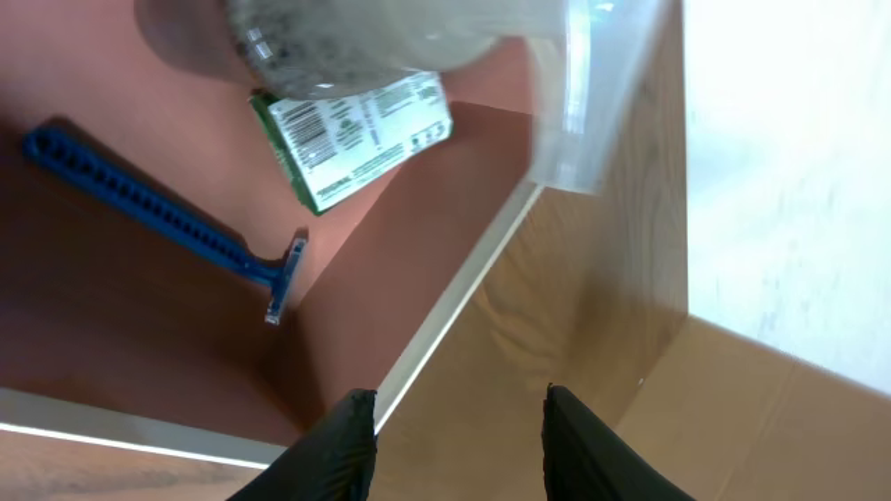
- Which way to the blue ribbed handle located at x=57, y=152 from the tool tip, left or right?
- left
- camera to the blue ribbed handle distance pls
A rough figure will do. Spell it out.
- sixteen centimetres
